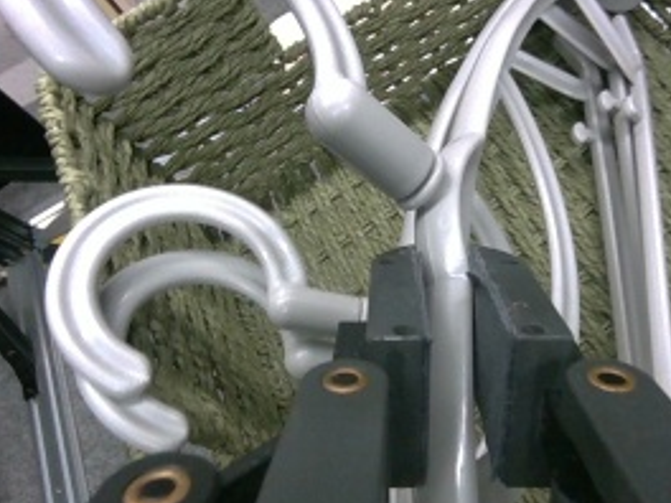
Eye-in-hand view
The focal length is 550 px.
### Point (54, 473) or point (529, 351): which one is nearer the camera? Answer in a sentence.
Looking at point (54, 473) and point (529, 351), what sits nearer the lens is point (529, 351).

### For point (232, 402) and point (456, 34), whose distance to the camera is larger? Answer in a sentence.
In this photo, of point (232, 402) and point (456, 34), the more distant one is point (456, 34).

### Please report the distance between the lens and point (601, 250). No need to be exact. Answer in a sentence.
The picture puts point (601, 250) at a depth of 0.22 meters.

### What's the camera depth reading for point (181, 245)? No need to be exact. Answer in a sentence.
The camera sees point (181, 245) at a depth of 0.25 meters.

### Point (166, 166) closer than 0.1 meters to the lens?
nope

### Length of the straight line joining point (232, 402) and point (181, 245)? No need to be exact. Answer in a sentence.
The estimated distance from point (181, 245) to point (232, 402) is 0.08 meters.

